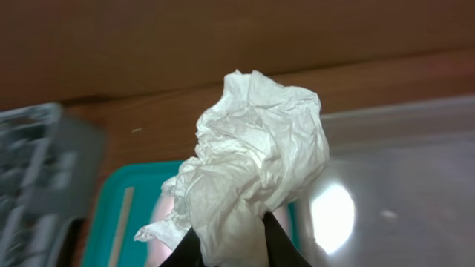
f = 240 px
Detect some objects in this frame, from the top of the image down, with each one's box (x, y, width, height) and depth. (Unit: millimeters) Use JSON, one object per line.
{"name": "gray plastic crate", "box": [0, 104, 105, 163], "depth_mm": 356}
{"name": "teal tray", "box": [82, 161, 218, 106], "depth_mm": 392}
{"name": "beige stick", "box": [108, 187, 26, 80], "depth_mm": 357}

